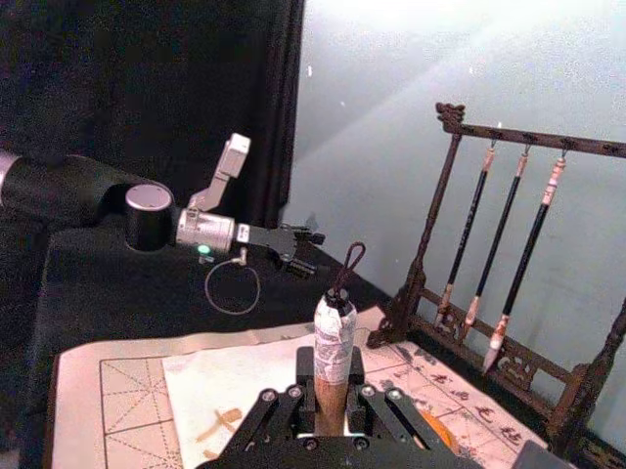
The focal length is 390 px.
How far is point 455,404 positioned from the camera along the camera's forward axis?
490 mm

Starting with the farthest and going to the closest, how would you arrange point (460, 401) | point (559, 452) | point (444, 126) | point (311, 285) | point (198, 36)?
point (198, 36) → point (311, 285) → point (444, 126) → point (460, 401) → point (559, 452)

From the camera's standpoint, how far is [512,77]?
0.582 meters

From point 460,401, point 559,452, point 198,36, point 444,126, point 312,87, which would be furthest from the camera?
point 312,87

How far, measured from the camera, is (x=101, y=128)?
0.908 metres

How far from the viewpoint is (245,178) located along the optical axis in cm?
115.8

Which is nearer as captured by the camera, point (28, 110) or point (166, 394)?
point (166, 394)

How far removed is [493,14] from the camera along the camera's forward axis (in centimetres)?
60.7

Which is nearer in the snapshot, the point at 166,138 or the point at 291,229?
the point at 291,229

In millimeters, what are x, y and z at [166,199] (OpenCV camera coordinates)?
(-200, -49, 535)

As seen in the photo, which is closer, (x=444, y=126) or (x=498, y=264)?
(x=444, y=126)

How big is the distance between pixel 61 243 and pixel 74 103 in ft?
1.078

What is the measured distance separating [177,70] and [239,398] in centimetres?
84.0

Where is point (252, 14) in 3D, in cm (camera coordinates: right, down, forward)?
(-15.6, -59.6, 103.0)

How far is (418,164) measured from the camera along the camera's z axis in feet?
2.441

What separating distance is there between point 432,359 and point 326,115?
67.3 cm

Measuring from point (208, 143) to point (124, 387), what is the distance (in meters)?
0.768

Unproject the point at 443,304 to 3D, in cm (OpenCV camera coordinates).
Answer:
(18.0, 9.4, 52.1)

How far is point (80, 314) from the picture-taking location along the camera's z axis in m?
0.547

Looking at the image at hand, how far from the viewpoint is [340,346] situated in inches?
5.04

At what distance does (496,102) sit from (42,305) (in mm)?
762

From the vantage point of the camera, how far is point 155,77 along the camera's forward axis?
942 mm

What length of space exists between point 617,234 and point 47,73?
3.503ft
